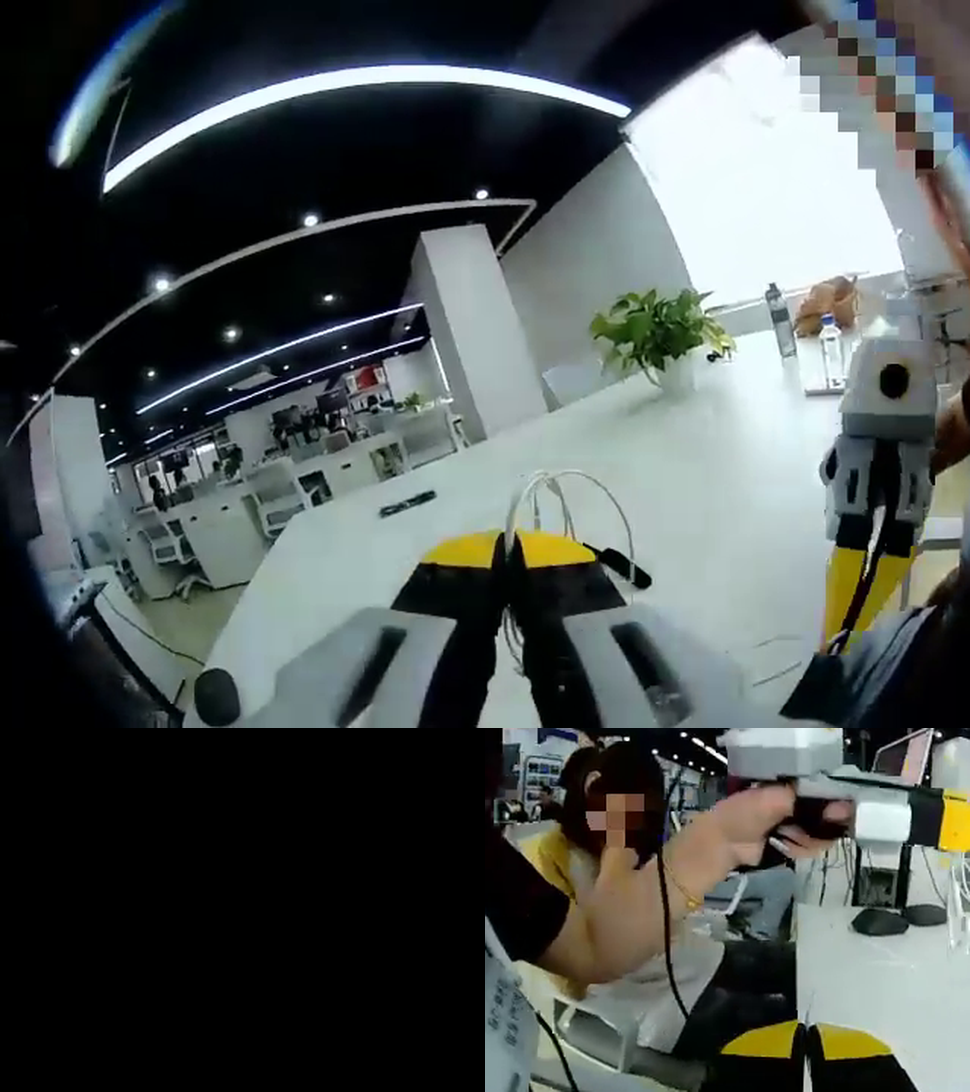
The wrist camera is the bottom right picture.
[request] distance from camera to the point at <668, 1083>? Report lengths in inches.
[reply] approximately 24.4 inches
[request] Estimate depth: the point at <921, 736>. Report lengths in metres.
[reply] approximately 0.538 metres
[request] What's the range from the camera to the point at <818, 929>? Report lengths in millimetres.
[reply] approximately 489 millimetres
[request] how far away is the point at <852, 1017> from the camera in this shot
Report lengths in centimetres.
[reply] approximately 26.4 centimetres
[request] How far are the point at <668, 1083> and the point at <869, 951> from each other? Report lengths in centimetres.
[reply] approximately 53.1 centimetres
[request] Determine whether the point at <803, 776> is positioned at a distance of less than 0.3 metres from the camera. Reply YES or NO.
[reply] YES
